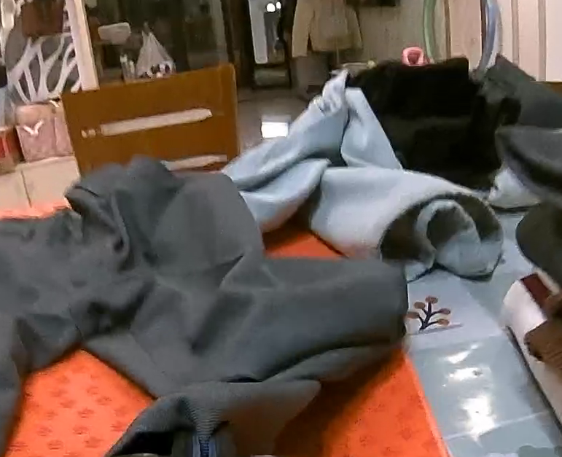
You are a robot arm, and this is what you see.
What's the as-the-crow-flies distance from the surface at (21, 148) to the surface at (36, 111)? 20.5 centimetres
Which sits in front relative to the camera, the surface at (21, 148) or the surface at (479, 270)? the surface at (479, 270)
Depth comparison between the surface at (498, 447) and the surface at (354, 19): which is farther? the surface at (354, 19)
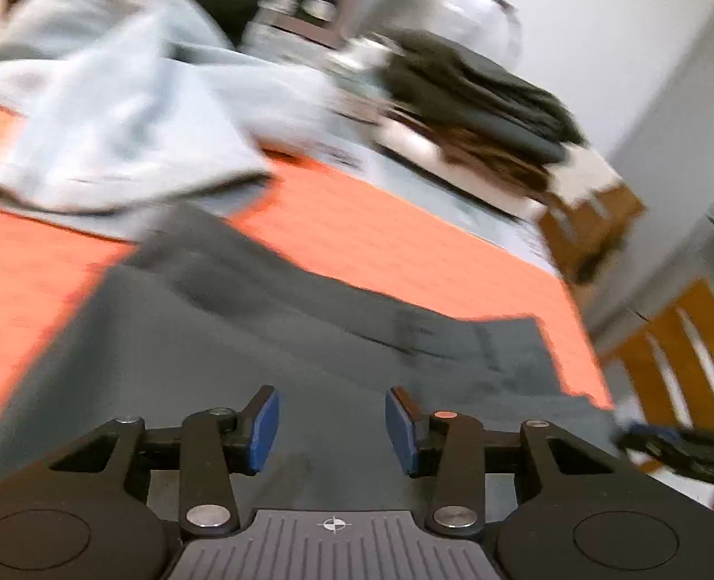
What's the as-the-crow-flies distance from the surface at (245, 136) to the surface at (298, 497)? 33.5 centimetres
Which sits in front relative to the camera, the surface at (531, 167) or the surface at (409, 388)? the surface at (409, 388)
Depth comparison between the surface at (298, 497) and the surface at (245, 136): which is farther? the surface at (245, 136)
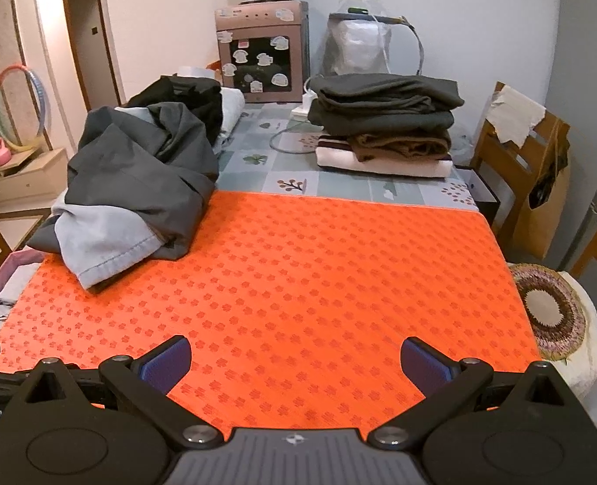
What's the as-the-crow-flies distance from the surface at (548, 98) to the surface at (270, 101)? 120.5 centimetres
Which sits in front relative to the camera, the surface at (106, 60) or the surface at (131, 244)? the surface at (131, 244)
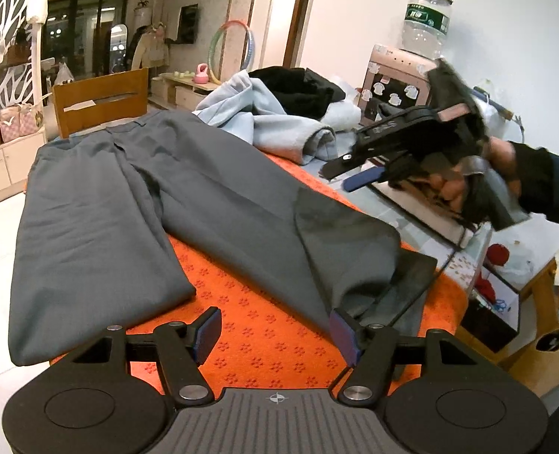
What's the as-the-crow-flies distance from the surface at (487, 315) to the surface at (272, 211)? 77.6 centimetres
Which sits in front relative to the camera, the surface at (101, 228) or the surface at (301, 136)? the surface at (101, 228)
